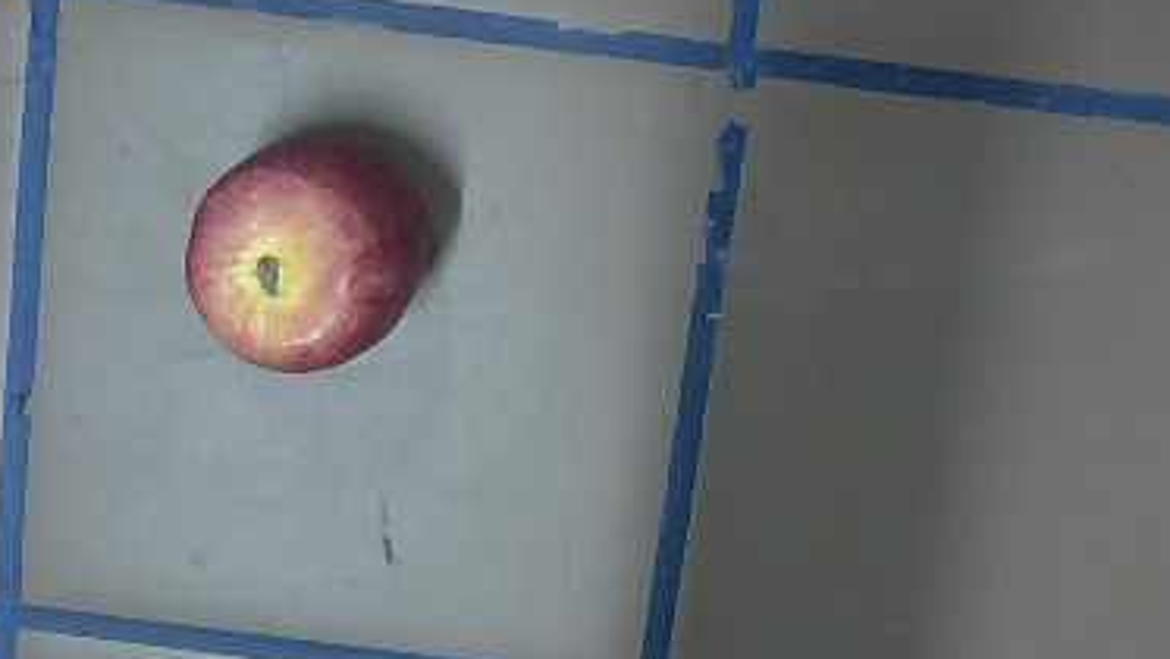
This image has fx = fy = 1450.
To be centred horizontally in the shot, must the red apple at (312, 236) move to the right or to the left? right
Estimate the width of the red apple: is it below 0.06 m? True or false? False.
